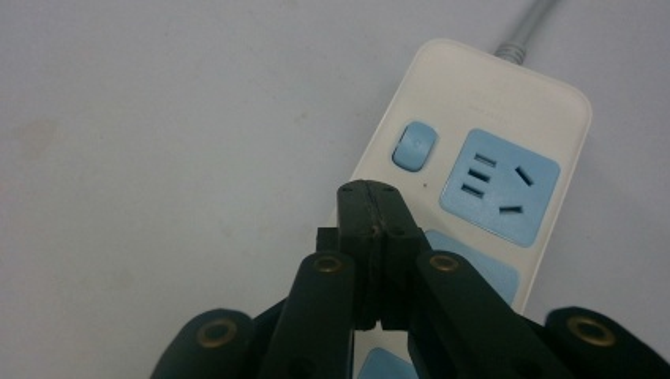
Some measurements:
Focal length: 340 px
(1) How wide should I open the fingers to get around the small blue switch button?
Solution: 1.1 cm.
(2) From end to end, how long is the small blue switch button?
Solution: 1.8 cm.
